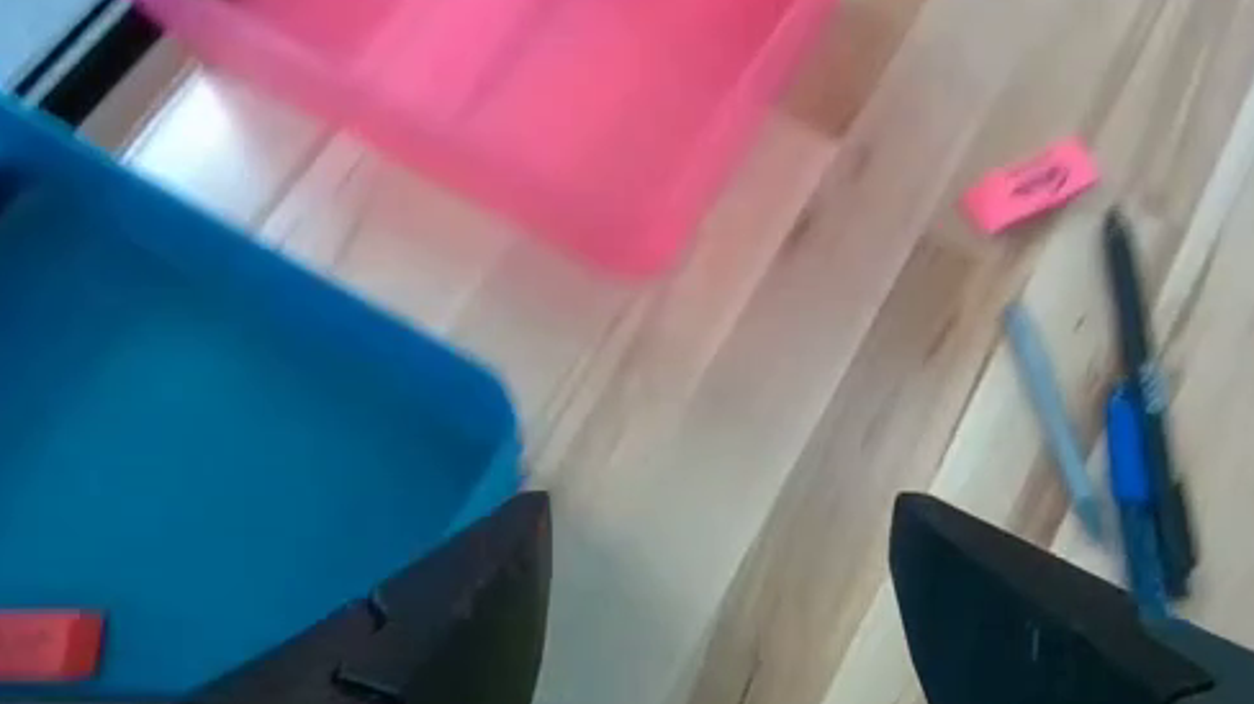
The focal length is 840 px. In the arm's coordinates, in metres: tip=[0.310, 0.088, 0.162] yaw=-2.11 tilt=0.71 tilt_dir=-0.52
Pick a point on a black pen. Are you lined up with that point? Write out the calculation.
Black pen: at (1144, 378)
Going straight down, the gripper lands at: (703, 637)
Error right in the picture ≈ 0.156 m
Error up in the picture ≈ 0.086 m
Picture right, in the arm's axes = (cos(yaw), sin(yaw)) = (cos(-2.11), sin(-2.11)) = (-0.513, -0.858)
Picture up, in the arm's axes = (-sin(yaw), cos(yaw)) = (0.858, -0.513)
Move = error right × picture right + error up × picture up = 0.156 × (-0.513, -0.858) + 0.086 × (0.858, -0.513) = (-0.006, -0.178) m
Target = tip + move = (0.310, 0.088) + (-0.006, -0.178) = (0.304, -0.090) m
Length of the move = √((-0.006)² + (-0.178)²) = 0.178 m
Lined up (within 0.02 m)? 0.178 ≥ 0.02, so no
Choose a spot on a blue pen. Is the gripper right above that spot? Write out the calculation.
Blue pen: at (1126, 448)
Going straight down, the gripper lands at: (703, 637)
Error right in the picture ≈ 0.145 m
Error up in the picture ≈ 0.061 m
Picture right, in the arm's axes = (cos(yaw), sin(yaw)) = (cos(-2.11), sin(-2.11)) = (-0.513, -0.858)
Picture up, in the arm's axes = (-sin(yaw), cos(yaw)) = (0.858, -0.513)
Move = error right × picture right + error up × picture up = 0.145 × (-0.513, -0.858) + 0.061 × (0.858, -0.513) = (-0.022, -0.156) m
Target = tip + move = (0.310, 0.088) + (-0.022, -0.156) = (0.288, -0.068) m
Length of the move = √((-0.022)² + (-0.156)²) = 0.158 m
Lined up (within 0.02 m)? 0.158 ≥ 0.02, so no
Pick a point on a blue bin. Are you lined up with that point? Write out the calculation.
Blue bin: at (168, 445)
Going straight down, the gripper lands at: (703, 637)
Error right in the picture ≈ -0.191 m
Error up in the picture ≈ 0.065 m
Picture right, in the arm's axes = (cos(yaw), sin(yaw)) = (cos(-2.11), sin(-2.11)) = (-0.513, -0.858)
Picture up, in the arm's axes = (-sin(yaw), cos(yaw)) = (0.858, -0.513)
Move = error right × picture right + error up × picture up = -0.191 × (-0.513, -0.858) + 0.065 × (0.858, -0.513) = (0.154, 0.131) m
Target = tip + move = (0.310, 0.088) + (0.154, 0.131) = (0.464, 0.219) m
Length of the move = √(0.154² + 0.131²) = 0.202 m
Lined up (within 0.02 m)? 0.202 ≥ 0.02, so no
